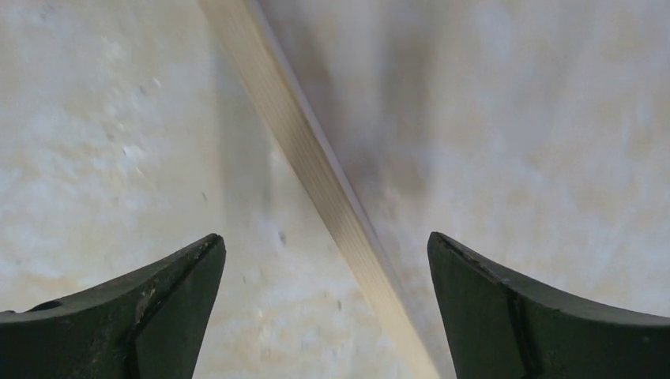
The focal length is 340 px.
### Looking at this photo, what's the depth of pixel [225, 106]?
0.148 metres

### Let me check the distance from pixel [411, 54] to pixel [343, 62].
0.028 metres

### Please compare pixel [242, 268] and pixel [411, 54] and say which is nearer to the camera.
pixel [411, 54]

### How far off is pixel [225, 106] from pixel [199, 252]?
0.065 metres

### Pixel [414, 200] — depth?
0.171 metres

